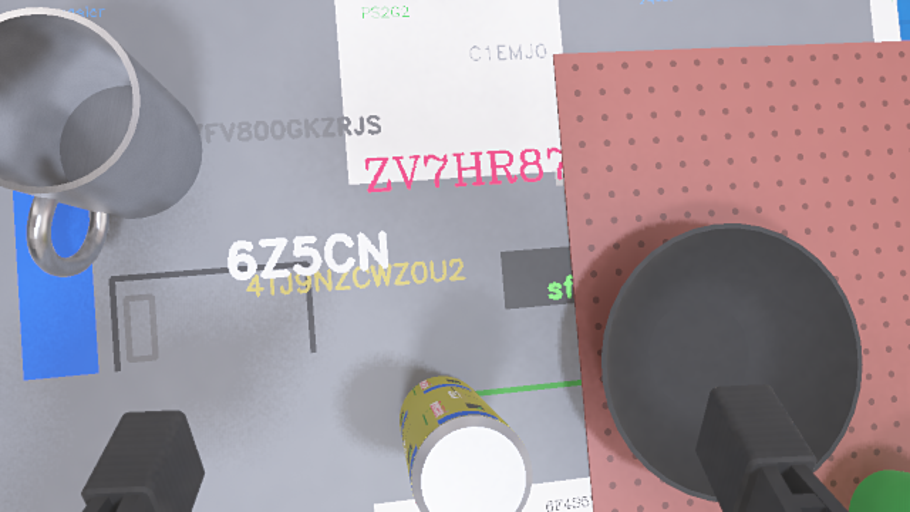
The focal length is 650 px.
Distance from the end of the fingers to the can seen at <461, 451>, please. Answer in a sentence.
I estimate 18.2 centimetres.
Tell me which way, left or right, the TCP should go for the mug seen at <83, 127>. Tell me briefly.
Should be left.
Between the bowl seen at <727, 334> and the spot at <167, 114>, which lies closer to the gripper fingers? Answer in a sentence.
The spot at <167, 114> is nearer.
